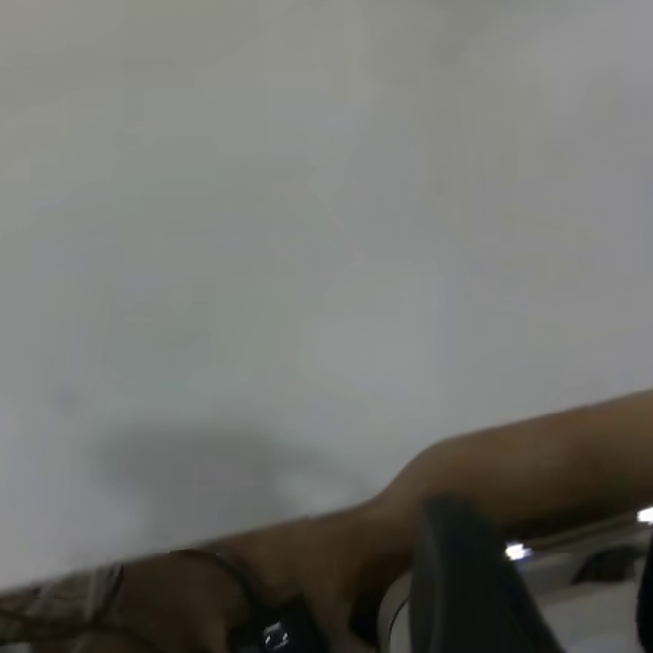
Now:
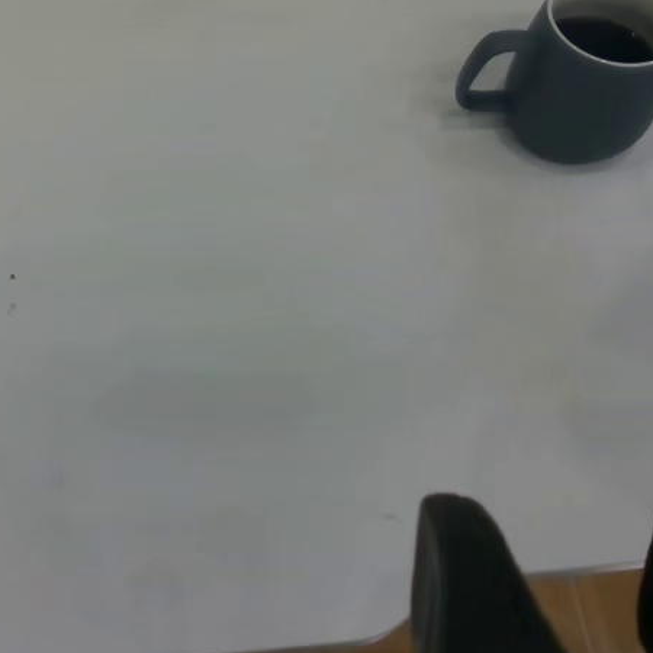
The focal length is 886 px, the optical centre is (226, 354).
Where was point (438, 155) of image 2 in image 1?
out of view
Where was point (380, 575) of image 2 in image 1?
[365, 451]
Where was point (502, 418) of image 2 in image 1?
[467, 284]
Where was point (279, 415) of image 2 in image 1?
[254, 315]
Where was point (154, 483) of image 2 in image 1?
[149, 399]
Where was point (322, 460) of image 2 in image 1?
[301, 353]
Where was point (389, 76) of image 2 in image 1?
out of view
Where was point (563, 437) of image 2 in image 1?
[525, 295]
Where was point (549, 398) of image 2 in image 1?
[511, 256]
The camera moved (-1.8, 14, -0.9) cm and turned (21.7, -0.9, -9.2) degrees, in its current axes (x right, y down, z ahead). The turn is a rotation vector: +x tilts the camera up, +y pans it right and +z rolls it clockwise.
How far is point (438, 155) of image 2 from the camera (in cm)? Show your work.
Same point in image 1: out of view, so can't triangulate
Depth by eye ~ 57.6 cm
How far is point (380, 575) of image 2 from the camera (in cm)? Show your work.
Same point in image 1: (365, 451)
Lens distortion: small
With the camera's turn undone = (365, 451) rotated by (-21.7, 0.9, 9.2) degrees = (349, 850)
Parallax in y = 850 - 575 = 275 px
Pixels from centre = 850 - 354 = 496 px
Depth = (focal length * move down - pixels from centre * move ahead) / parallax = (886 * 14 - 496 * (-0.9)) / 275 = (12404 - (-446.4)) / 275 = 12850.4 / 275 = 46.7 cm
